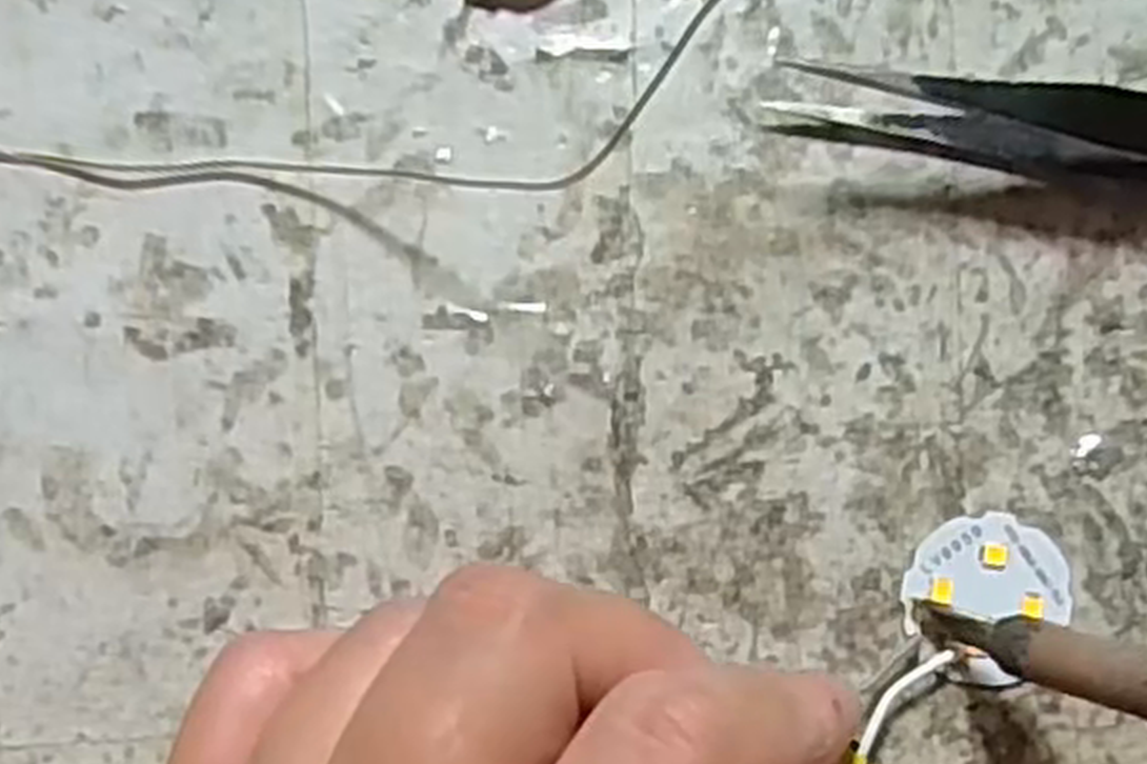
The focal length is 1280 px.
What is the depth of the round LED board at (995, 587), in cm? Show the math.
Endpoints: (958, 517), (1068, 625)
Physical size ~ 2.2 cm
Size in the image = sqrt((1068 - 958)**2 + (625 - 517)**2) = 154 px
Distance from the camera = focal length * physical size / size in the image = 1280 * 2.2 / 154 = 18.3 cm
